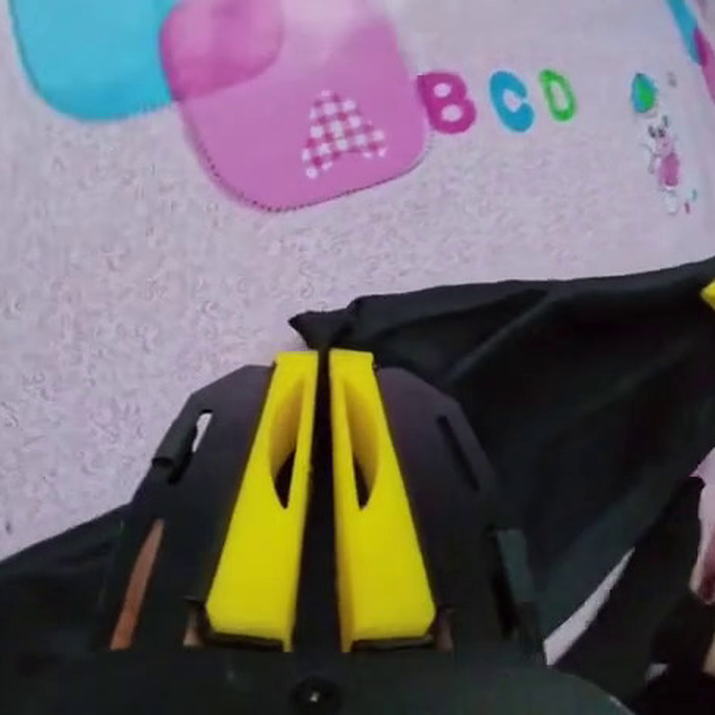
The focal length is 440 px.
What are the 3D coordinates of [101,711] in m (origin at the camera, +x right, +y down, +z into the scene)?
(-0.031, 0.046, 0.039)

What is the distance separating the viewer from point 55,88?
14.0 centimetres

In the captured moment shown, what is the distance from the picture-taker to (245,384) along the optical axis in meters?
0.106

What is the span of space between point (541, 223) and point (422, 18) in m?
0.149

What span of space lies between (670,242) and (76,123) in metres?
0.482

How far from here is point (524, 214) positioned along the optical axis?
0.266 m

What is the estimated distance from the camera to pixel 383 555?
0.235 ft

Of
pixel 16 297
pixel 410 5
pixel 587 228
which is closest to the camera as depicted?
pixel 16 297

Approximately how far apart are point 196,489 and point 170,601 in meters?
0.023

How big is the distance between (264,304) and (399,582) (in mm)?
150

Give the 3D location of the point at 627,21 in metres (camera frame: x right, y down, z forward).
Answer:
(0.288, -0.338, 0.328)

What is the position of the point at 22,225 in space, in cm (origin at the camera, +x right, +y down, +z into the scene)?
(-13.6, -5.6, 14.3)

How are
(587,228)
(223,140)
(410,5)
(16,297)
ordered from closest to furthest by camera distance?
1. (16,297)
2. (223,140)
3. (410,5)
4. (587,228)

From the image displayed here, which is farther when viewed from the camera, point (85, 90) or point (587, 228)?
point (587, 228)

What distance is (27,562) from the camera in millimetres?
156

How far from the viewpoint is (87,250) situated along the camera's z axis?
158 millimetres

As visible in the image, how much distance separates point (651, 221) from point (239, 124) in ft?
1.200

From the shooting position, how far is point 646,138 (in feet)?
1.118

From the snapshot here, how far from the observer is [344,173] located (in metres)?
0.206

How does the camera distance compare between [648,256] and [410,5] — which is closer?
[410,5]

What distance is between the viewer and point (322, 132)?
0.651 feet

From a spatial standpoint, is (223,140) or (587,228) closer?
(223,140)

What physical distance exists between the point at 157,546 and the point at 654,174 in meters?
0.473
